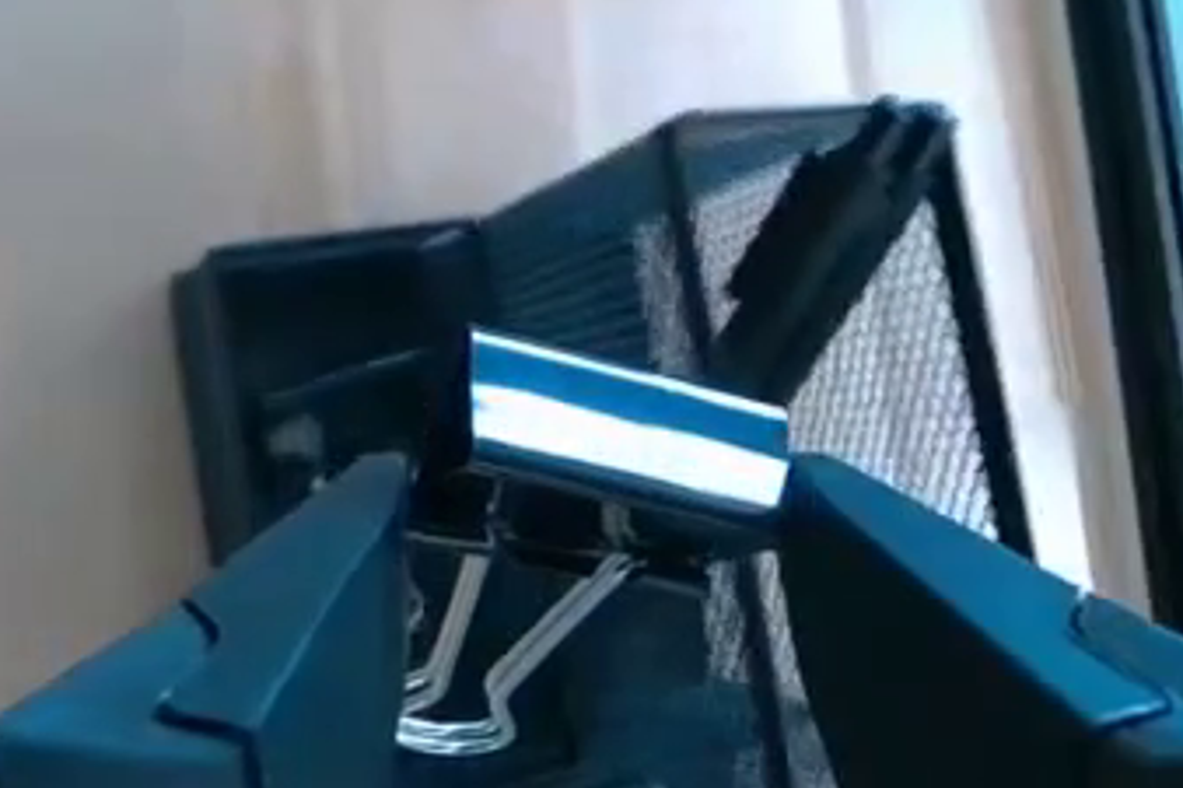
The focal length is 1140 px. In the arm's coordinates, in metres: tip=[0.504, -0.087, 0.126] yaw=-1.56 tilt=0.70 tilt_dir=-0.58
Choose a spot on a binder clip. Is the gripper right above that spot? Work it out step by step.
Binder clip: pixel (586, 464)
Where the gripper would land: (611, 498)
Gap right in the image ≈ -0.010 m
Gap up in the image ≈ 0.003 m
Image right, in the arm's axes = (cos(yaw), sin(yaw)) = (cos(-1.56), sin(-1.56)) = (0.011, -1.000)
Image up, in the arm's axes = (-sin(yaw), cos(yaw)) = (1.000, 0.011)
Move = gap right × image right + gap up × image up = -0.010 × (0.011, -1.000) + 0.003 × (1.000, 0.011) = (0.003, 0.010) m
New position = tip + move = (0.504, -0.087) + (0.003, 0.010) = (0.507, -0.077) m
Distance to move = √(0.003² + 0.010²) = 0.010 m
Lined up (within 0.02 m)? 0.010 < 0.02, so yes
